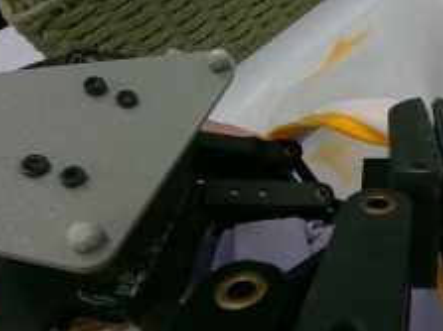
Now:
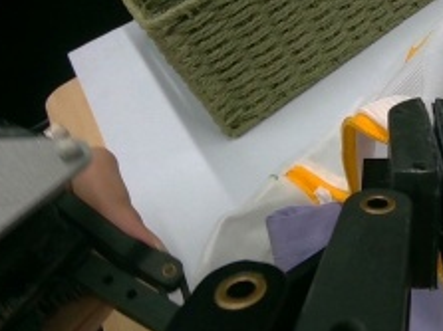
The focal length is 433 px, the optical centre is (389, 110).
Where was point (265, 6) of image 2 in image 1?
out of view
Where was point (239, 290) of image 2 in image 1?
on the gripper
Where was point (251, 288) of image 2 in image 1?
on the gripper
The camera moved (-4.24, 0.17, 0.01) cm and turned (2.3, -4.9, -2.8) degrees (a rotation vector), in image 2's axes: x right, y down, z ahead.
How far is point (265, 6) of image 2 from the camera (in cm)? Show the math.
Same point in image 1: out of view, so can't triangulate
Depth by eye ≈ 31.2 cm
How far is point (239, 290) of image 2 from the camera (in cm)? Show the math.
Same point in image 1: it moves with the camera, so can't triangulate
Depth by eye ≈ 5.9 cm
